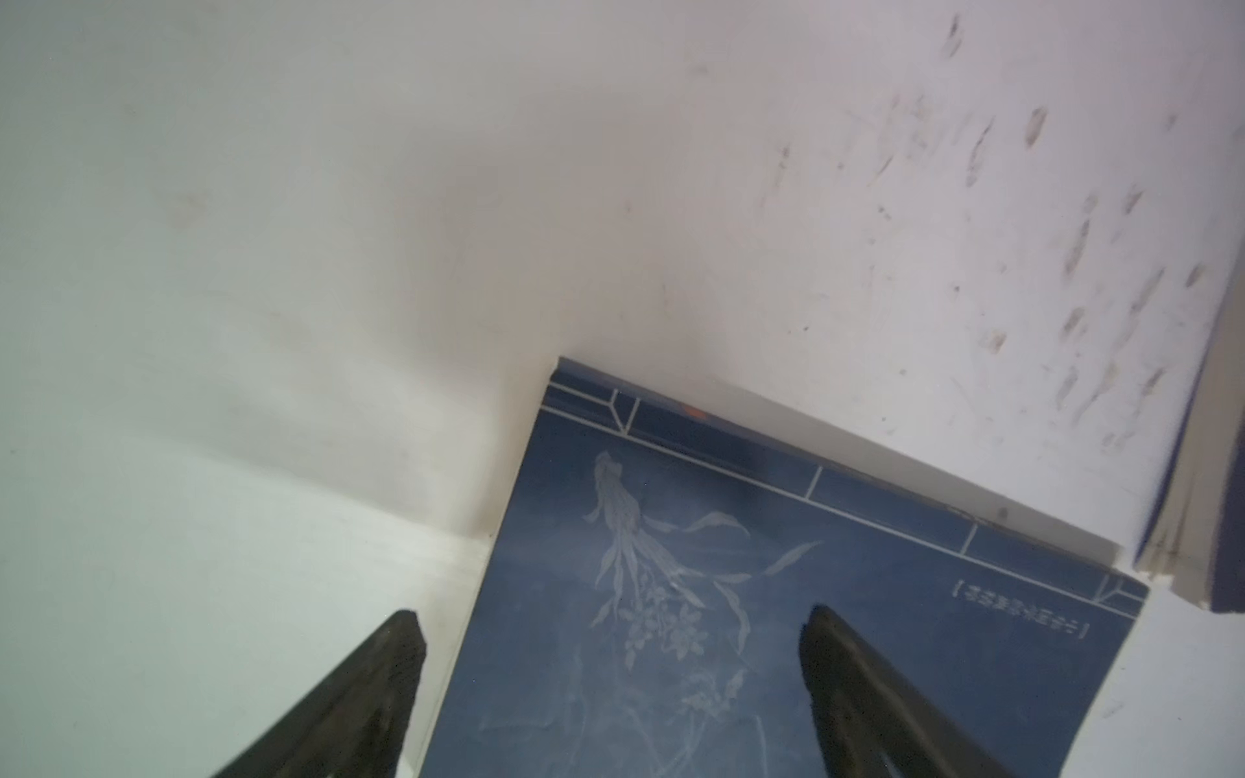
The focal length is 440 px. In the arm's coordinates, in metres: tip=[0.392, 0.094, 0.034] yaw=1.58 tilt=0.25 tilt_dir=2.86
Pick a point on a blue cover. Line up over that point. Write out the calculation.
Blue cover: pixel (681, 533)
Going straight down, the gripper lands at: (612, 593)
Error right in the picture ~ 0.017 m
Error up in the picture ~ 0.014 m
Picture right, in the arm's axes = (cos(yaw), sin(yaw)) = (cos(1.58), sin(1.58)) = (-0.009, 1.000)
Picture up, in the arm's axes = (-sin(yaw), cos(yaw)) = (-1.000, -0.009)
Move = error right * picture right + error up * picture up = 0.017 * (-0.009, 1.000) + 0.014 * (-1.000, -0.009) = (-0.014, 0.017) m
Target = tip + move = (0.392, 0.094) + (-0.014, 0.017) = (0.378, 0.111) m
Distance to move = sqrt((-0.014)**2 + 0.017**2) = 0.022 m
Lined up before the move (within 0.02 m)? 0.022 >= 0.02, so no
